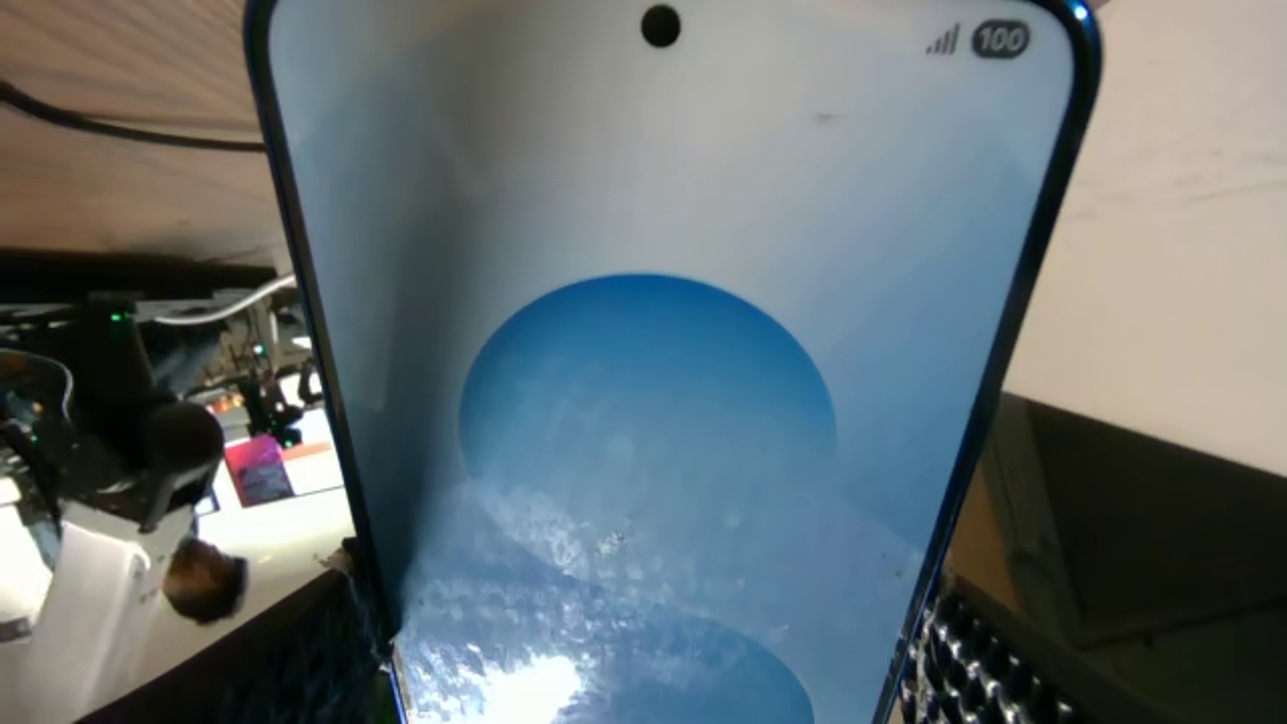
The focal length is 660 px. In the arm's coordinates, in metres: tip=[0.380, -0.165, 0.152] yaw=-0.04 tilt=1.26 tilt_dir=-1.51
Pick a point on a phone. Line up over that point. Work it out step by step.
Phone: at (672, 220)
Where the gripper would land: (642, 593)
Error right in the image ≈ 0.018 m
Error up in the image ≈ 0.026 m
Image right, in the arm's axes = (cos(yaw), sin(yaw)) = (cos(-0.04), sin(-0.04)) = (0.999, -0.040)
Image up, in the arm's axes = (-sin(yaw), cos(yaw)) = (0.040, 0.999)
Move = error right × image right + error up × image up = 0.018 × (0.999, -0.040) + 0.026 × (0.040, 0.999) = (0.019, 0.025) m
Goal = tip + move = (0.380, -0.165) + (0.019, 0.025) = (0.399, -0.140) m
Length of the move = √(0.019² + 0.025²) = 0.031 m
Lined up to begin with (within 0.02 m)? 0.031 ≥ 0.02, so no
